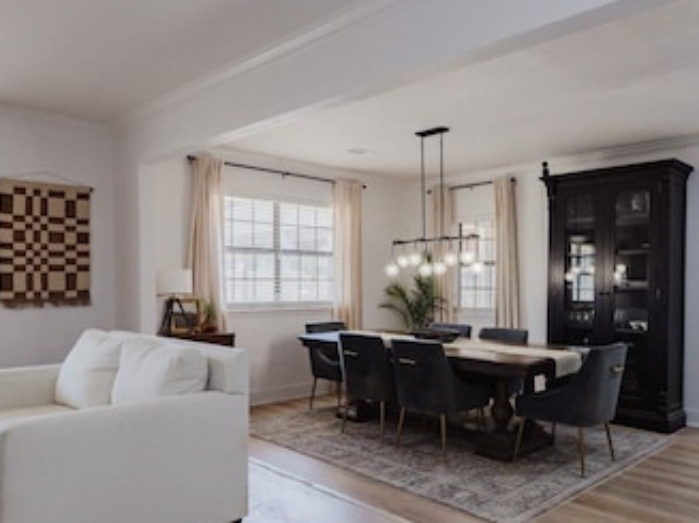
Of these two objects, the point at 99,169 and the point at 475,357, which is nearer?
the point at 475,357

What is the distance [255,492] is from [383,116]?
296 centimetres

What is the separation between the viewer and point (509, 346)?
184 inches

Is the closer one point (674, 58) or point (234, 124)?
point (674, 58)

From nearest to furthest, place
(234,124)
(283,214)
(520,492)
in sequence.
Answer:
(520,492) < (234,124) < (283,214)

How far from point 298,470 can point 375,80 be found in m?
2.57

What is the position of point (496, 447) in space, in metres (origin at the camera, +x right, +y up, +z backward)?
(1.10, -1.37, -4.14)

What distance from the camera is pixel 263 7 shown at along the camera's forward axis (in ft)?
10.1

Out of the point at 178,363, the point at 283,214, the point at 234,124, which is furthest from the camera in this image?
the point at 283,214

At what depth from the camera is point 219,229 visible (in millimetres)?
5885

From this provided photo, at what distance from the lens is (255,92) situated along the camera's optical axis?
12.6 ft

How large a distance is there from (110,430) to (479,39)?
228 centimetres

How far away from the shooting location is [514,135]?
5.23 m

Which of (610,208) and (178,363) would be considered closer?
(178,363)

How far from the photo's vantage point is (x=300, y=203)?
21.8 ft

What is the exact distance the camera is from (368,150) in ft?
19.5

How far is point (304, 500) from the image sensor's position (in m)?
3.39

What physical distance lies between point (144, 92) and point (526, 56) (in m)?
2.82

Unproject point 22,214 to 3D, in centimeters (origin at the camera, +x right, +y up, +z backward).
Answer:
(-264, 37, -502)

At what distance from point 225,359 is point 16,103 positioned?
10.7 feet

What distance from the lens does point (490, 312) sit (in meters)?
6.93

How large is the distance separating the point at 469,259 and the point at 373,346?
1.22 meters

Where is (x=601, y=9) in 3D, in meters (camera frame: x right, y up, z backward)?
(0.92, 0.91, -2.09)
